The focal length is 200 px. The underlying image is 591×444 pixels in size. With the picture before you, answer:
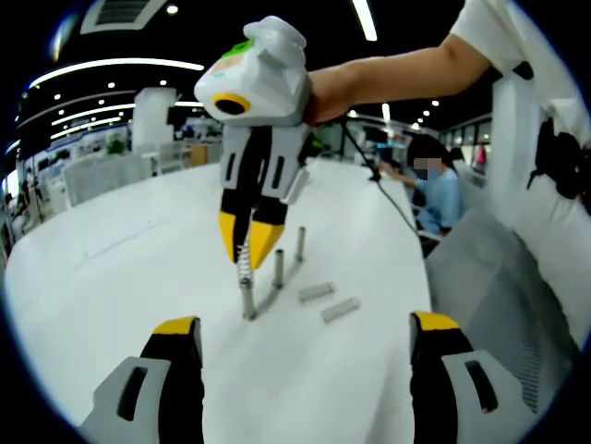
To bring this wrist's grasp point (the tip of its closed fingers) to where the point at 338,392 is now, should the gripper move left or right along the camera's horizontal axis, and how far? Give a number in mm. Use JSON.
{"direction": "right", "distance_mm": 30}

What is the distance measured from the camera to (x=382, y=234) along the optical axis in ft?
1.47

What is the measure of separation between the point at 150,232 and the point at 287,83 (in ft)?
1.35

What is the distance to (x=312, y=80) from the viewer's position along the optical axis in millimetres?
142

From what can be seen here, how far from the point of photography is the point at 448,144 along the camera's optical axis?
422.9cm

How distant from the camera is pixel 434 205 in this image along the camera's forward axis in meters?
0.98

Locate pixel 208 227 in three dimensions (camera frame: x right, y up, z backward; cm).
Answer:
(-20.3, 0.0, -39.2)

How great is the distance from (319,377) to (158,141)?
5827 mm

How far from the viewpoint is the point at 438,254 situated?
0.33 m

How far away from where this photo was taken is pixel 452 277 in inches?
10.14

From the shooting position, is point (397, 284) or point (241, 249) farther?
point (397, 284)

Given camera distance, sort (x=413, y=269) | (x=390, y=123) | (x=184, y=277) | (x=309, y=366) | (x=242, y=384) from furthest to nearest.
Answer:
1. (x=390, y=123)
2. (x=413, y=269)
3. (x=184, y=277)
4. (x=309, y=366)
5. (x=242, y=384)

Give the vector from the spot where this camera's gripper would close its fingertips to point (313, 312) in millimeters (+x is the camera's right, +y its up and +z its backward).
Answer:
(11, -47, -112)

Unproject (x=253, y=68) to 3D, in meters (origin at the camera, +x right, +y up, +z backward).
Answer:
(-0.028, 0.092, -0.084)

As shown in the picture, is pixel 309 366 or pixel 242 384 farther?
pixel 309 366

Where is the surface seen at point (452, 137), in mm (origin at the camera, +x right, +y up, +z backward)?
(4330, 2567, -3955)

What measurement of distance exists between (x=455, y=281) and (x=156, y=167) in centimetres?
329.8

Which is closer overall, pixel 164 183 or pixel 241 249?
pixel 241 249

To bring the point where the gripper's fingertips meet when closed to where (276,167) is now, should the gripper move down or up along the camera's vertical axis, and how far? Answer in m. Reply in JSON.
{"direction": "up", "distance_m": 0.104}

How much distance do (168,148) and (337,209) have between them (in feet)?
9.89

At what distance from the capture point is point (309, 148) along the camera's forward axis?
150mm

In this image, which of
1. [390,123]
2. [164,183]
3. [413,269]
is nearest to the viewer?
[413,269]

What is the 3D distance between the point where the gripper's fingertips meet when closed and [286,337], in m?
0.10

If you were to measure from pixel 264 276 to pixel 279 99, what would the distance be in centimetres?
23.5

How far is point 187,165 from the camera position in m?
2.88

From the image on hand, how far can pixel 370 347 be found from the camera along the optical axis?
0.18 m

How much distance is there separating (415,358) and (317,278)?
0.730 feet
